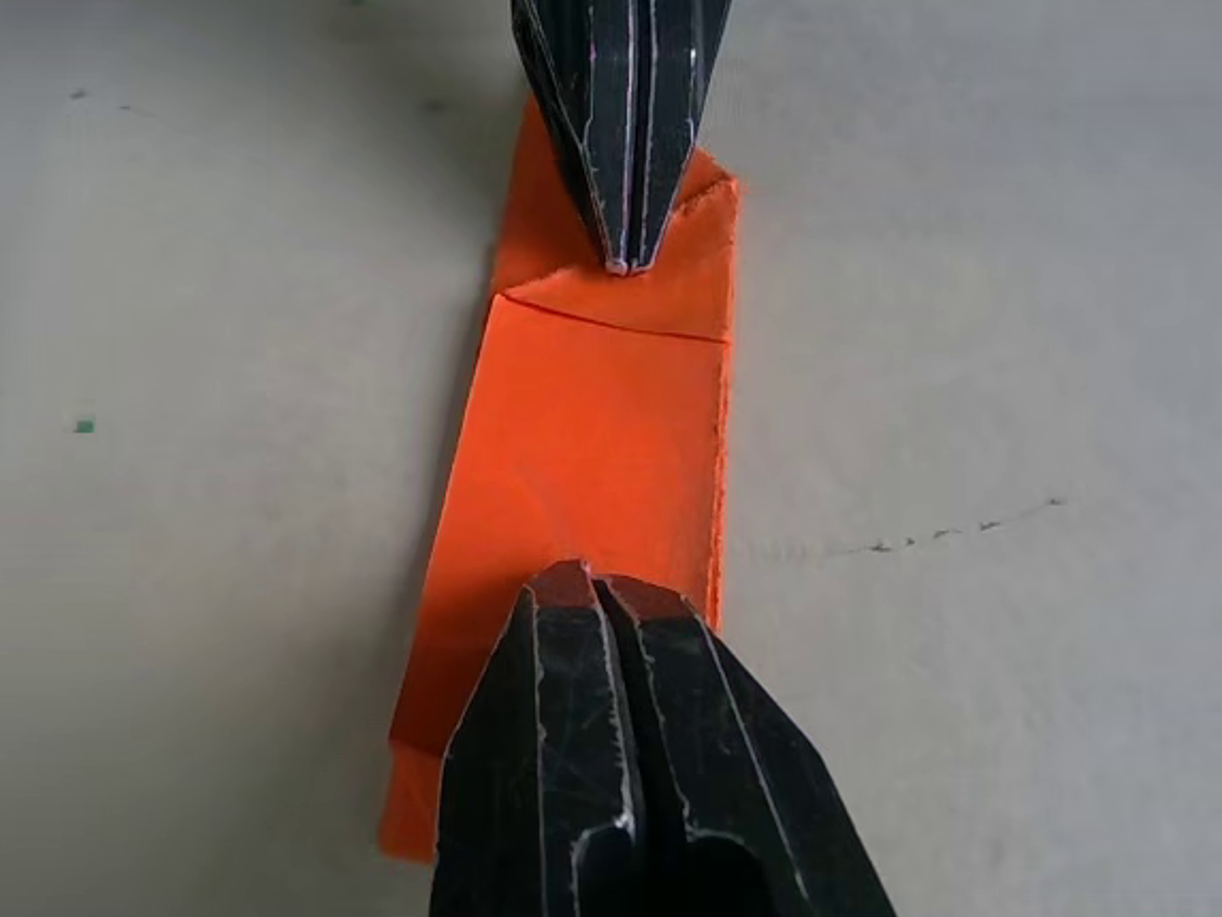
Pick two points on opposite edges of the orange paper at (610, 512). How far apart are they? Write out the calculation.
Real size ≈ 3.7 cm
Edges: (450, 477), (721, 536)
Size in pixels = sqrt((721 - 450)^2 + (536 - 477)^2) = 277 px
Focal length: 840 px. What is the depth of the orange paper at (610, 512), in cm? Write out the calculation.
Distance from the camera = focal length * real size / size in pixels = 840 * 3.7 / 277 = 11.2 cm
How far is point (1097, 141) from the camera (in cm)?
15.0
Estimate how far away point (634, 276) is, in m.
0.13
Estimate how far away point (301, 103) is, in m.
0.15
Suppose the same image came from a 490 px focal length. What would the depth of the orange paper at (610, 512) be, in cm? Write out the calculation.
Distance from the camera = focal length * real size / size in pixels = 490 * 3.7 / 277 = 6.5 cm
